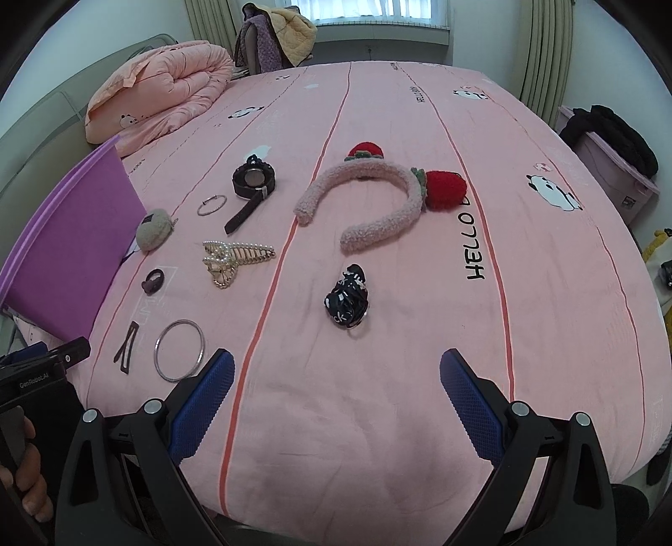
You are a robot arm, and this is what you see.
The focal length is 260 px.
From the camera's point of view, how much farther is point (x=309, y=143) than point (x=387, y=243), in centimetres?
=> Subtracting the depth of point (x=387, y=243) from that of point (x=309, y=143) gives 17.1 cm.
From the camera's point of view, how much farther is point (x=481, y=127) than point (x=366, y=178), in centimetres?
=> Subtracting the depth of point (x=366, y=178) from that of point (x=481, y=127) gives 9.1 cm.
From the camera's point of view, how much farther is point (x=488, y=88) than point (x=261, y=287), in centimetres?
=> Subtracting the depth of point (x=261, y=287) from that of point (x=488, y=88) gives 41.0 cm.
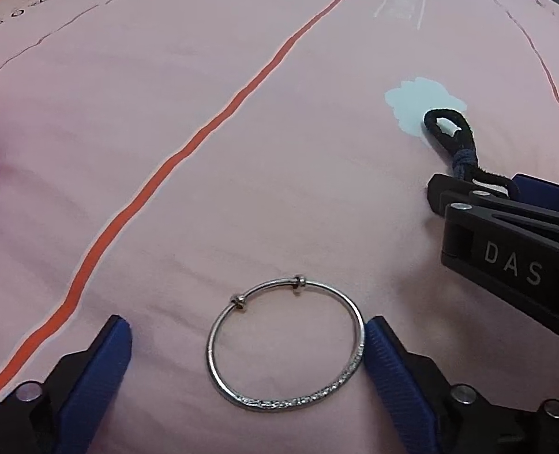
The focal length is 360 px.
From the camera's point of view, how much farther is point (x=117, y=147) than point (x=304, y=430), in centimetres?
=> Subtracting the depth of point (x=304, y=430) from that of point (x=117, y=147) gives 6.7 cm.
From the camera's point of view, how much farther is point (x=201, y=234) than point (x=172, y=435), in centimetres?
=> Subtracting the depth of point (x=172, y=435) from that of point (x=201, y=234) gives 4.5 cm.
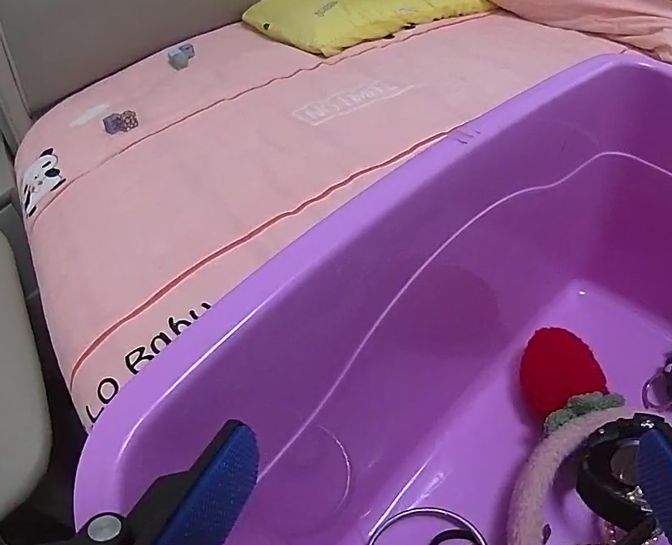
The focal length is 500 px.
From the camera's point of view, how much farther is point (x=78, y=236) than point (x=459, y=500), in centimetres?
=> Subtracting the depth of point (x=459, y=500) from that of point (x=78, y=236) gives 21.1 cm.
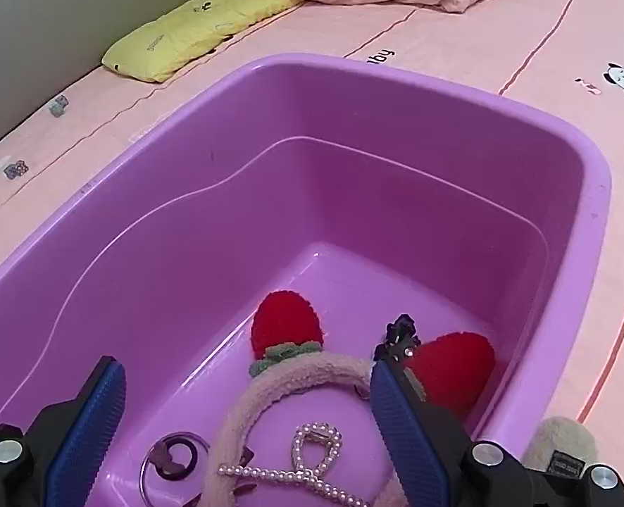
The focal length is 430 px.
From the camera's point of view, how much farther is point (x=497, y=172) than point (x=36, y=493), in centimetres?
=> Subtracting the depth of point (x=36, y=493) from that of point (x=497, y=172) gives 17.8 cm.
